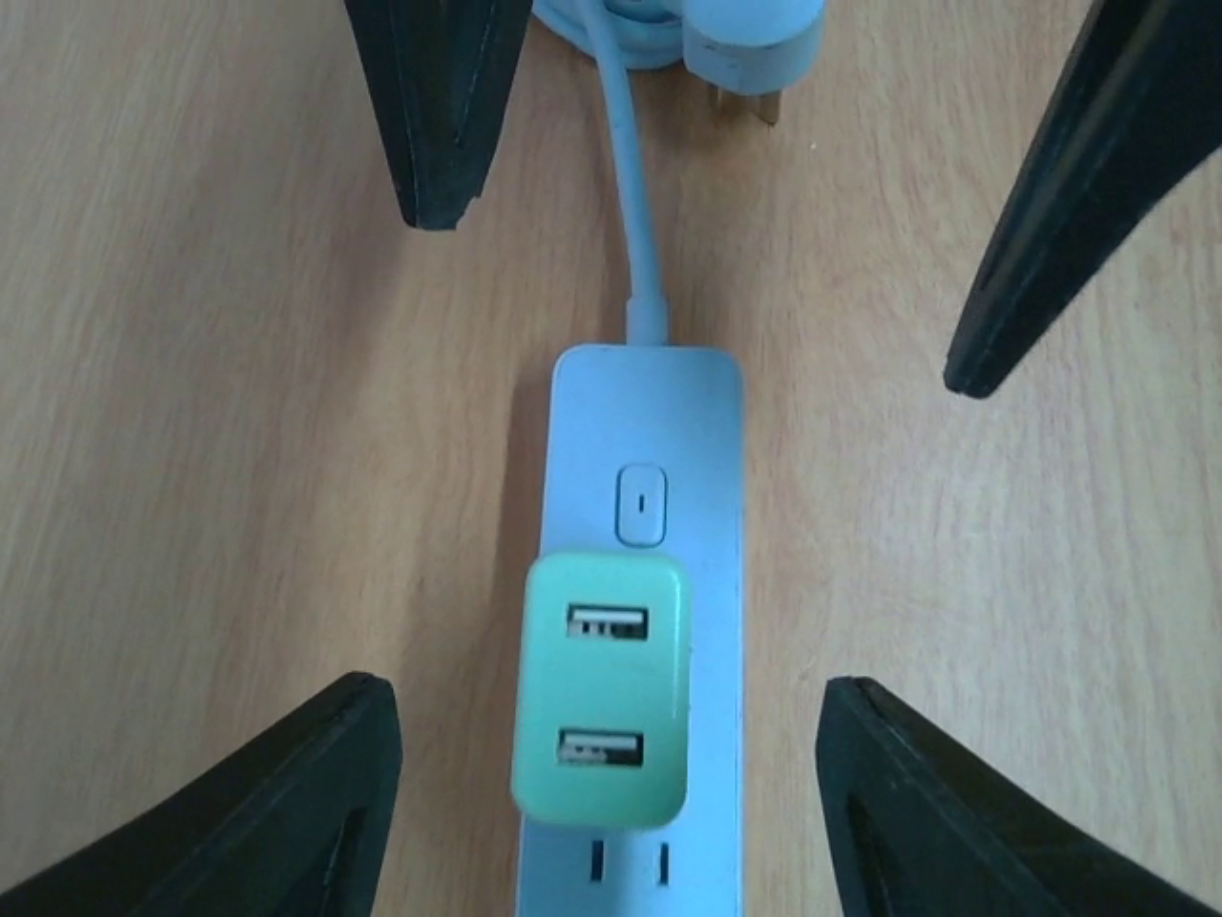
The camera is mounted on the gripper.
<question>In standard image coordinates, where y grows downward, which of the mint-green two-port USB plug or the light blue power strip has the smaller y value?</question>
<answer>the light blue power strip</answer>
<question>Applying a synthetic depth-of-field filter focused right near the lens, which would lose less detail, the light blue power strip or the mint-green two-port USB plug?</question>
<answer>the mint-green two-port USB plug</answer>
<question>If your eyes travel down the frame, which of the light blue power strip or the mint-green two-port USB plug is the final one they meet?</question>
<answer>the mint-green two-port USB plug</answer>
